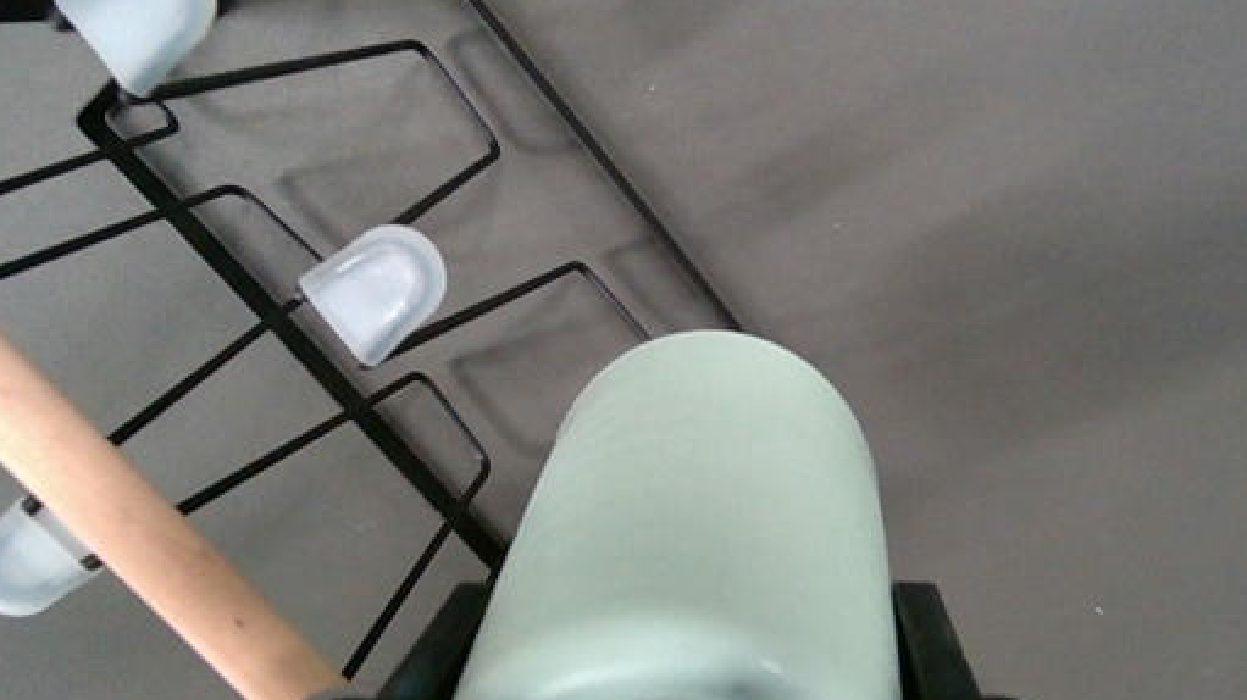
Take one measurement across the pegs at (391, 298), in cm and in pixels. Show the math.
Real size ≈ 2.0 cm
Edges: (347, 246), (416, 328)
Size in the image = √((416 - 347)² + (328 - 246)²) = 107 px
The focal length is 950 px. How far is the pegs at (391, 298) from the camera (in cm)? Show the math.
Depth = focal length · real size / size in the image = 950 · 2.0 / 107 = 17.8 cm
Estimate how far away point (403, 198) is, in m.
0.322
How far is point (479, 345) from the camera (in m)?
0.337
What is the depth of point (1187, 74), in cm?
30.1
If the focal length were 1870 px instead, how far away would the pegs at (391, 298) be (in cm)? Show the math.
Depth = focal length · real size / size in the image = 1870 · 2.0 / 107 = 35.0 cm
